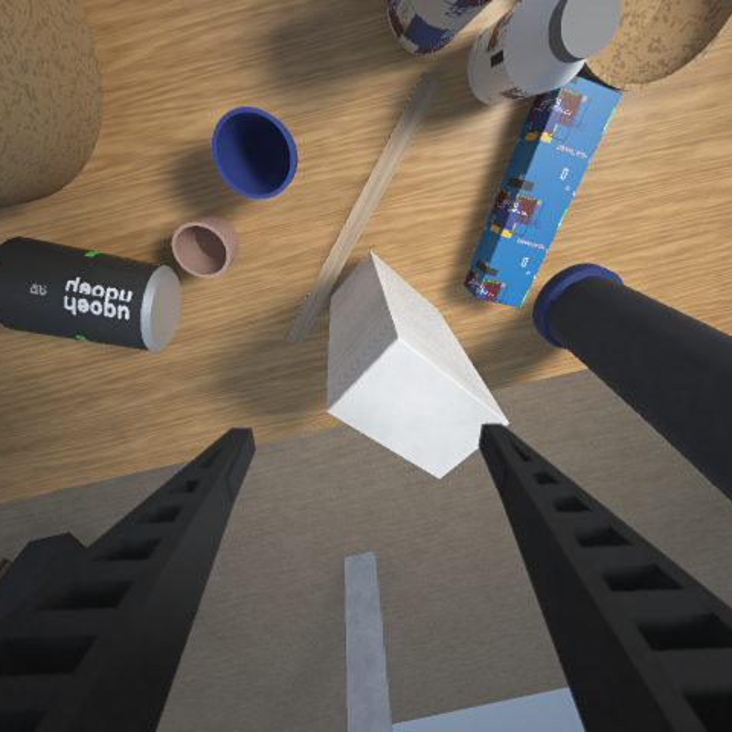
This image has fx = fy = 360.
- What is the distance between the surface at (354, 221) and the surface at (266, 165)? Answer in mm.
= 83
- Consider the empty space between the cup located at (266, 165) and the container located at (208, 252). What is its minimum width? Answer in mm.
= 41
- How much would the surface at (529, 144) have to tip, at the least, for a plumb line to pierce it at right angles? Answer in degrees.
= 89
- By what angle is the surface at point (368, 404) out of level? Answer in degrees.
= 0
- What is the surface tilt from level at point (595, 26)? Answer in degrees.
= 0
